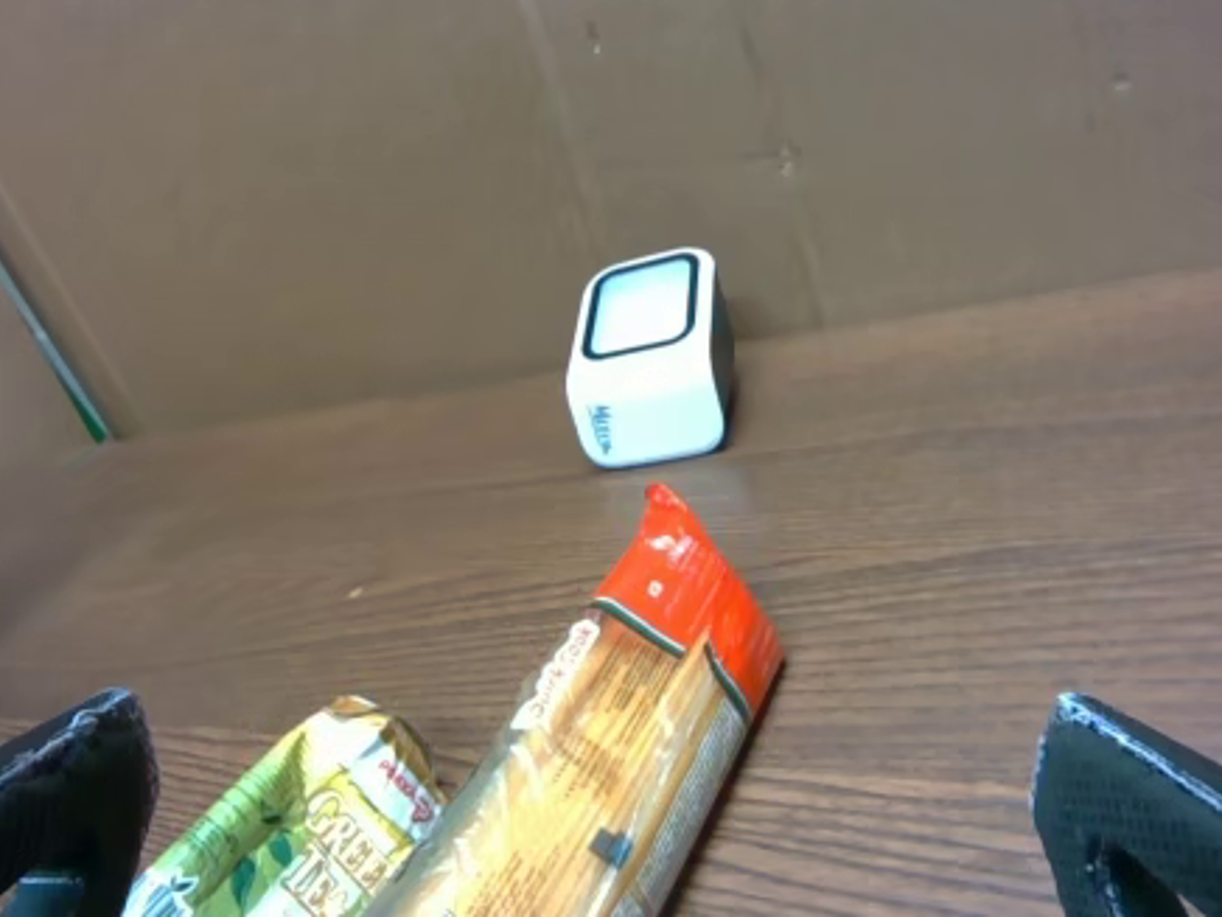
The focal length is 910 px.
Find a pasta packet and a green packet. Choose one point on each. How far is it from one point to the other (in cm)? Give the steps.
Pasta packet: at (573, 823), depth ≈ 26.9 cm
Green packet: at (309, 831), depth ≈ 31.3 cm
Offset across the image ≈ 9.5 cm
Depth offset = 31.3 − 26.9 = 4.4 cm
Total distance = √(offset across the image² + depth offset²) = √(9.5² + 4.4²) = 10.5 cm
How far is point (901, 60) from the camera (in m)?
0.536
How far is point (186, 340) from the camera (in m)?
0.921
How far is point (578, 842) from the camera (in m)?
0.265
